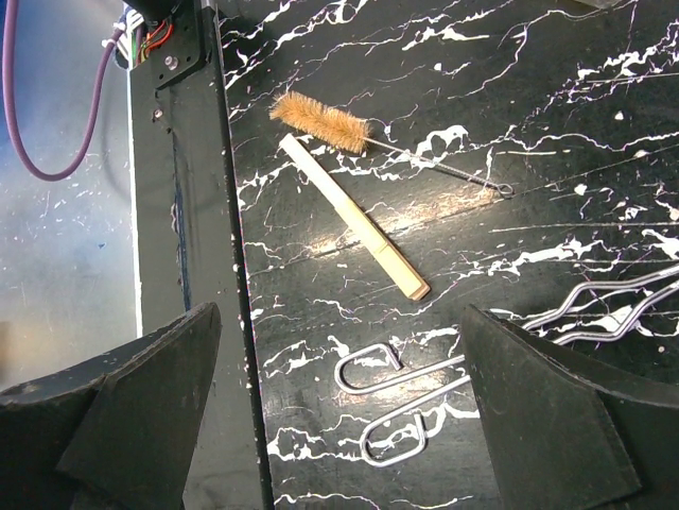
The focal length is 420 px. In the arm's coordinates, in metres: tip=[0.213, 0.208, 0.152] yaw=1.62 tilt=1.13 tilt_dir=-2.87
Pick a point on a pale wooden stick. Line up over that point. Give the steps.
Pale wooden stick: pixel (411, 284)
Going straight down, the gripper lands at: (433, 329)
Offset right in the picture ~ -0.009 m
Offset up in the picture ~ 0.028 m
Picture right, in the arm's axes = (cos(yaw), sin(yaw)) = (cos(1.62), sin(1.62)) = (-0.049, 0.999)
Picture up, in the arm's axes = (-sin(yaw), cos(yaw)) = (-0.999, -0.049)
Move = offset right * picture right + offset up * picture up = -0.009 * (-0.049, 0.999) + 0.028 * (-0.999, -0.049) = (-0.028, -0.010) m
Goal = tip + move = (0.213, 0.208) + (-0.028, -0.010) = (0.185, 0.198) m
Distance to move = sqrt((-0.028)**2 + (-0.010)**2) = 0.030 m
Already lined up (within 0.02 m)? 0.030 >= 0.02, so no
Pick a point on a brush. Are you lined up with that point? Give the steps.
Brush: pixel (333, 126)
Going straight down, the gripper lands at: (433, 329)
Offset right in the picture ~ -0.063 m
Offset up in the picture ~ 0.151 m
Picture right, in the arm's axes = (cos(yaw), sin(yaw)) = (cos(1.62), sin(1.62)) = (-0.049, 0.999)
Picture up, in the arm's axes = (-sin(yaw), cos(yaw)) = (-0.999, -0.049)
Move = offset right * picture right + offset up * picture up = -0.063 * (-0.049, 0.999) + 0.151 * (-0.999, -0.049) = (-0.148, -0.070) m
Goal = tip + move = (0.213, 0.208) + (-0.148, -0.070) = (0.065, 0.138) m
Distance to move = sqrt((-0.148)**2 + (-0.070)**2) = 0.164 m
Lined up (within 0.02 m)? 0.164 >= 0.02, so no
